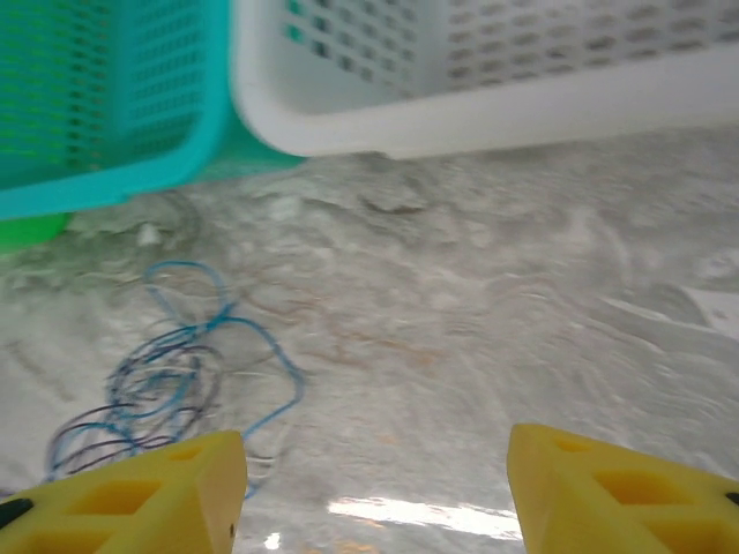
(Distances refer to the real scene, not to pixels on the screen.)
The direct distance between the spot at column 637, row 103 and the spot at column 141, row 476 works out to 12.5cm.
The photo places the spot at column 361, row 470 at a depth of 24.7cm.
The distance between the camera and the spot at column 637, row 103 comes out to 10.2cm.
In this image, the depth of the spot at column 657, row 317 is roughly 18.6cm.
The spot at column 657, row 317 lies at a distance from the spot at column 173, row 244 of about 30.4cm.
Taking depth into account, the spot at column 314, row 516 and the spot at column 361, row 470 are 4.5cm apart.
